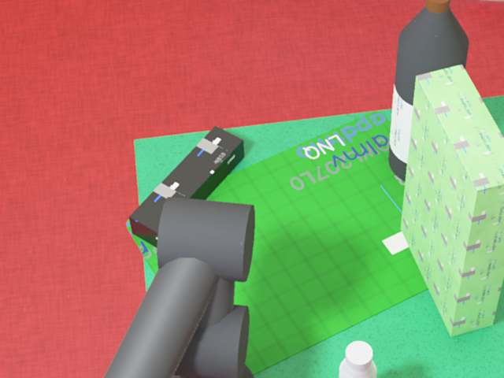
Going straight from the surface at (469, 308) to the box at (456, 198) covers 0.2 metres.
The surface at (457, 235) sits 1.3 metres from the camera.
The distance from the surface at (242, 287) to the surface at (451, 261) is 0.3 metres.
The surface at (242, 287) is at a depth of 1.5 metres.
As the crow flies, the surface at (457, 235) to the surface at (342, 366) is 0.2 metres.
